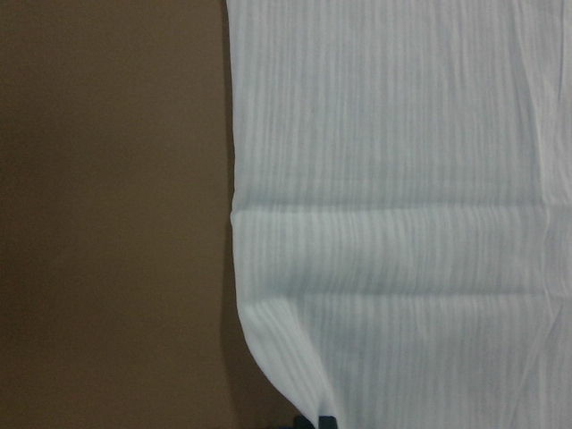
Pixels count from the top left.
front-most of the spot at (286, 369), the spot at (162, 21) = the spot at (286, 369)
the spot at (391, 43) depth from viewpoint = 201 mm
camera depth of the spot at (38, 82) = 185 mm
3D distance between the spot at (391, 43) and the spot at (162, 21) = 109 mm
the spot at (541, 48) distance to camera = 208 mm
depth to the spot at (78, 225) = 177 mm
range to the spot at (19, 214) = 176 mm
